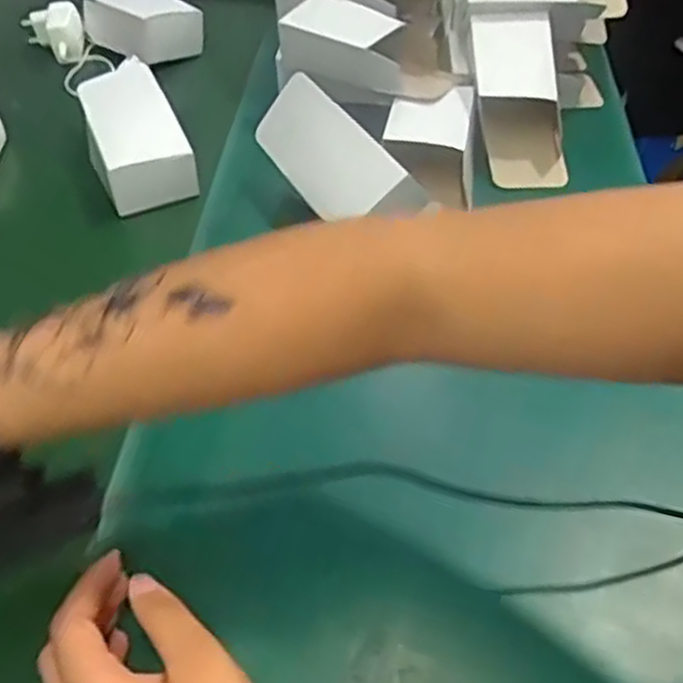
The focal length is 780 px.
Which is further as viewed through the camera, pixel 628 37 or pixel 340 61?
pixel 628 37

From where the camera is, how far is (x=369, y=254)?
0.971 ft

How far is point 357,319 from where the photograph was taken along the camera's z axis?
0.998 feet

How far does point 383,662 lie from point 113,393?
0.181 m

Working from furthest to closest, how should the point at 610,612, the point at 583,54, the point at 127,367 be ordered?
1. the point at 583,54
2. the point at 610,612
3. the point at 127,367

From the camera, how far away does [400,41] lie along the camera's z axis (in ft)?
2.137

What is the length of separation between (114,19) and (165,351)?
58.6cm

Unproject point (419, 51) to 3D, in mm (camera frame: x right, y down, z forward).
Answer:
(67, -246, 654)

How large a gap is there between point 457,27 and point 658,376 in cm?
48.0

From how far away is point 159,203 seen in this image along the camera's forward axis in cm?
60.5

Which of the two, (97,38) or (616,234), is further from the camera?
(97,38)

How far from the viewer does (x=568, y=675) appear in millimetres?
359

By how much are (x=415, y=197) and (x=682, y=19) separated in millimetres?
671

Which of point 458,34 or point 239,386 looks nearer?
point 239,386

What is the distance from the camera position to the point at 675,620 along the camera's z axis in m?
0.371

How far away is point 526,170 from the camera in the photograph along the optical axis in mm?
615

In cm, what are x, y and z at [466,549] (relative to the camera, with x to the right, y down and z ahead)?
(6.4, 10.6, 39.6)

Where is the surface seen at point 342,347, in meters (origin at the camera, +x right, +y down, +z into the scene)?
(0.001, 0.003, 0.311)

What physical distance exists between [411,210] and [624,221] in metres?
0.267

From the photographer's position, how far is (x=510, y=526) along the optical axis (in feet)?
1.313

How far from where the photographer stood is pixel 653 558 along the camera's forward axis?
0.391 metres

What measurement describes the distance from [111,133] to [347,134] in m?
0.200

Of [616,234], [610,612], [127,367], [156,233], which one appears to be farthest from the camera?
[156,233]
